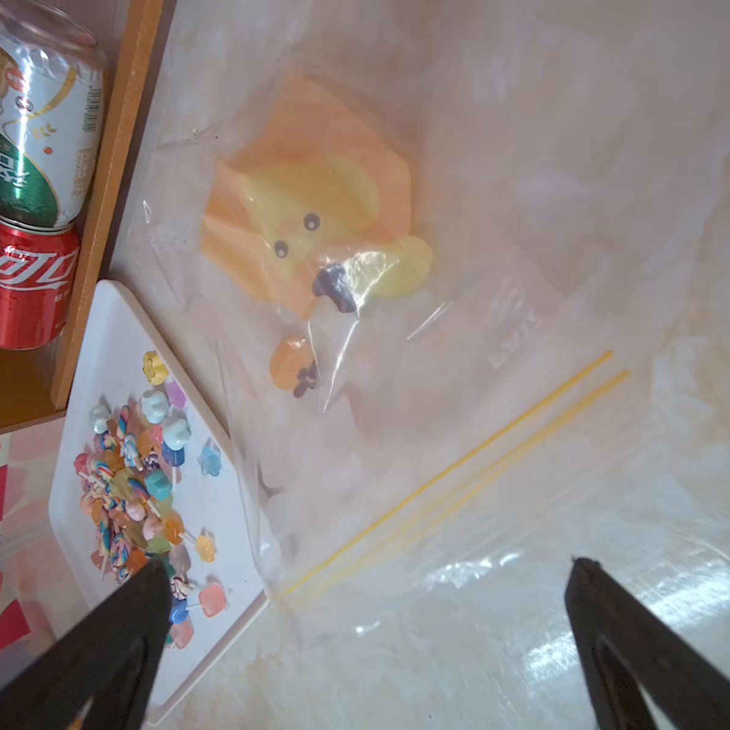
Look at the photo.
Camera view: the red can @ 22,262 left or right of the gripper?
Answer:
That's left.
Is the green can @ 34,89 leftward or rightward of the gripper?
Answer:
Left, judging by the image.
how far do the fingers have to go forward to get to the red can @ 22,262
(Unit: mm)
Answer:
Something like 228 millimeters.
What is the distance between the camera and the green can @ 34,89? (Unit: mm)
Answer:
Estimated at 235 millimeters.
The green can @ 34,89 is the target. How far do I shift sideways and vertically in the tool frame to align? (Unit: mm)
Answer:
Move 193 millimeters left and 109 millimeters up.
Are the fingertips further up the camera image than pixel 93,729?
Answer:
Yes.
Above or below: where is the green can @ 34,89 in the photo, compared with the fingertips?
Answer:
In the photo, the green can @ 34,89 is above the fingertips.
